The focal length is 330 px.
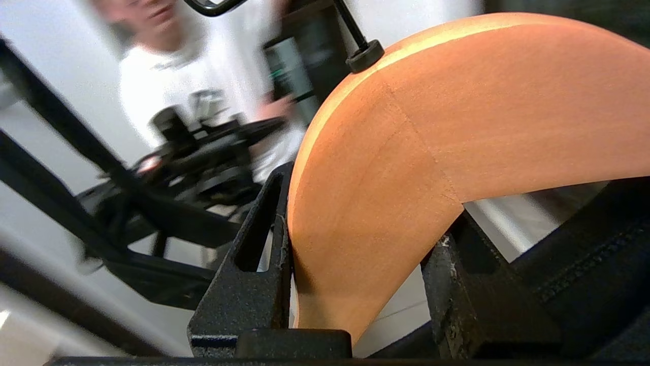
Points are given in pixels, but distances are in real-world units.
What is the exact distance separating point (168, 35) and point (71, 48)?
557 millimetres

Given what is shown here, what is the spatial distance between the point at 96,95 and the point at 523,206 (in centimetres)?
164.1

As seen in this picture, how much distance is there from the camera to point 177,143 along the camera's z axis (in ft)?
1.77

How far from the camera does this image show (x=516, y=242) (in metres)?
1.25

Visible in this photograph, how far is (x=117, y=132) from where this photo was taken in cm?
125.6

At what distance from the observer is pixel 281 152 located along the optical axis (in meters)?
1.08

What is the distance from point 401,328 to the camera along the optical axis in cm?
134.3

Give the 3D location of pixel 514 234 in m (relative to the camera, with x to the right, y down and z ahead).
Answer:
(0.711, 0.197, 1.255)

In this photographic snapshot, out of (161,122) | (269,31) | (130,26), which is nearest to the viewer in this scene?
(161,122)

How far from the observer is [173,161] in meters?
0.56

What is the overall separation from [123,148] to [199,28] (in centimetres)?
64.8

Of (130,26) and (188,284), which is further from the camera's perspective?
(130,26)

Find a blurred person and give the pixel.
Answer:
(203, 86)

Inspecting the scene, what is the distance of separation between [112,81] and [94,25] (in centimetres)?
18.1

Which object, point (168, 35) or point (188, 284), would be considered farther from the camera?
point (168, 35)

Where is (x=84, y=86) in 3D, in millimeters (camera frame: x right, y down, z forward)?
(-871, -341, 1160)

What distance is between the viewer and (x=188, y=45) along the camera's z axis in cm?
89.4

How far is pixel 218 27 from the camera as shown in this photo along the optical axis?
0.94 m
